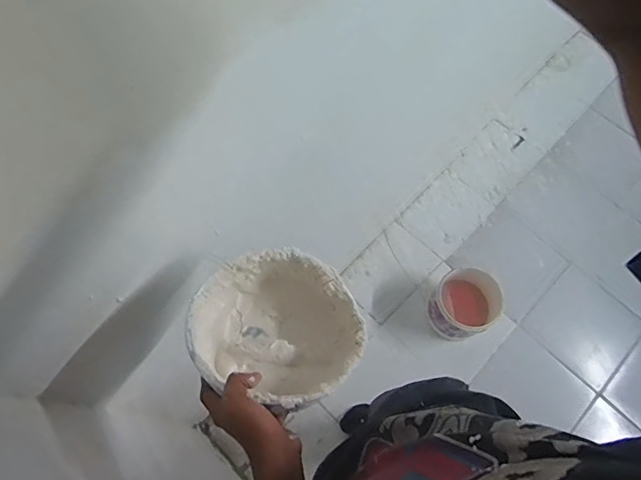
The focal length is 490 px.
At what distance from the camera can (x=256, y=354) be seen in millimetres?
565

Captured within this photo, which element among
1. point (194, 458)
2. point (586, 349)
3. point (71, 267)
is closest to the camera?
point (71, 267)

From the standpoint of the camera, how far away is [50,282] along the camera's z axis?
0.486 metres

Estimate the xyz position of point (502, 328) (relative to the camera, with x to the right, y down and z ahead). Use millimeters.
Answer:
(533, 259, 1428)

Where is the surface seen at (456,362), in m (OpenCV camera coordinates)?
(0.392, 0.355, 1.403)

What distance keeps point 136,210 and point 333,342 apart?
0.909 ft

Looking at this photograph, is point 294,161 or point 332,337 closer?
point 332,337

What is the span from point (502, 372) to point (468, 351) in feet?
0.352

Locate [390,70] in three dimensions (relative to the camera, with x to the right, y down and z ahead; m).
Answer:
(0.230, -0.561, 1.605)

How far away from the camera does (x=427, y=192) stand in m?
1.588

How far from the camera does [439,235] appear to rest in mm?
1550

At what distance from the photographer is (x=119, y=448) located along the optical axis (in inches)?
27.43

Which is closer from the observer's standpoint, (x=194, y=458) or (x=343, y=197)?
(x=194, y=458)

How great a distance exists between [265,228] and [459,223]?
24.50 inches

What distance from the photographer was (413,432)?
1.530ft

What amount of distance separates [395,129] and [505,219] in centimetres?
46.4

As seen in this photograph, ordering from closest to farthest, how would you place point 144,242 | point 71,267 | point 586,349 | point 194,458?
point 71,267 < point 144,242 < point 194,458 < point 586,349

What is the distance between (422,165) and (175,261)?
111.8 centimetres

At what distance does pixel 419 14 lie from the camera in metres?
1.512

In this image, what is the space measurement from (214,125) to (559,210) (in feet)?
3.595

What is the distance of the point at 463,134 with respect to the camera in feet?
5.377

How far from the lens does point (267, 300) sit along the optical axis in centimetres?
61.4

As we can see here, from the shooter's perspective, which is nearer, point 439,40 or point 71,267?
point 71,267
